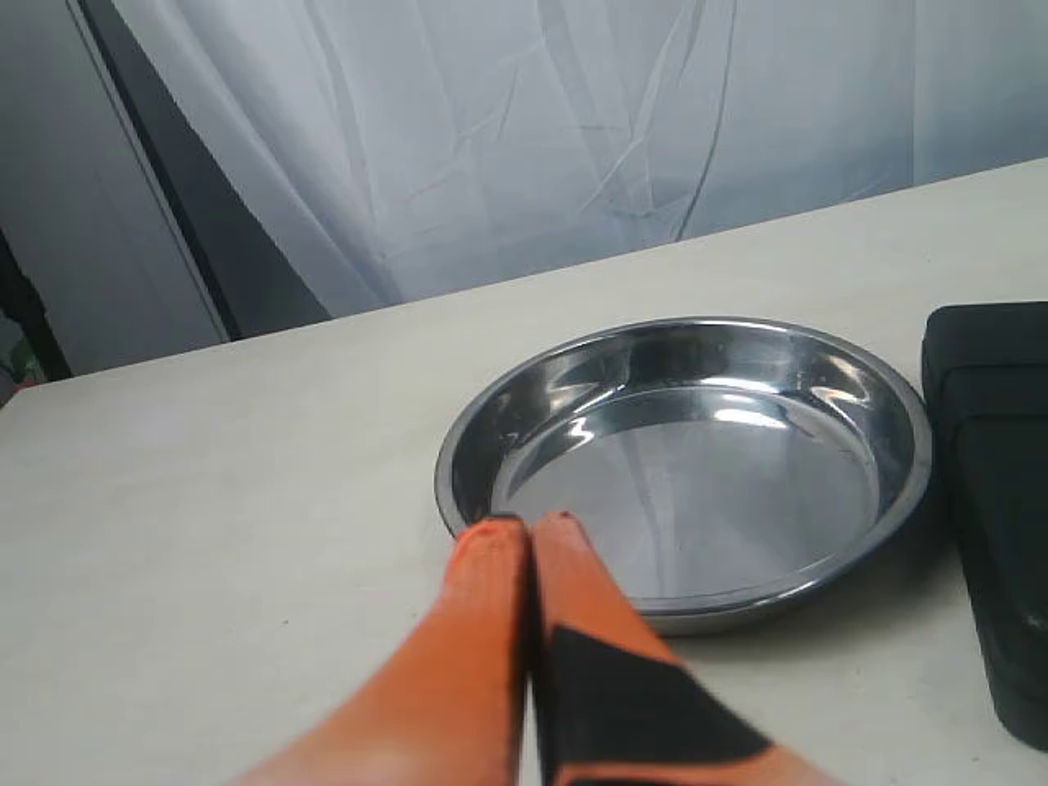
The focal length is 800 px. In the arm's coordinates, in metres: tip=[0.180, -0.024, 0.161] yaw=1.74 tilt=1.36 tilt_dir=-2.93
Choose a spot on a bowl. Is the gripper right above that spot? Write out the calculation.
Bowl: at (688, 467)
Spot straight below the gripper: below the image
Error right in the image ≈ 0.051 m
Error up in the image ≈ 0.237 m
Image right, in the arm's axes = (cos(yaw), sin(yaw)) = (cos(1.74), sin(1.74)) = (-0.168, 0.986)
Image up, in the arm's axes = (-sin(yaw), cos(yaw)) = (-0.986, -0.168)
Move = error right × image right + error up × image up = 0.051 × (-0.168, 0.986) + 0.237 × (-0.986, -0.168) = (-0.242, 0.010) m
Target = tip + move = (0.180, -0.024) + (-0.242, 0.010) = (-0.062, -0.014) m
Distance to move = √((-0.242)² + 0.010²) = 0.242 m
Lined up (within 0.02 m)? 0.242 ≥ 0.02, so no
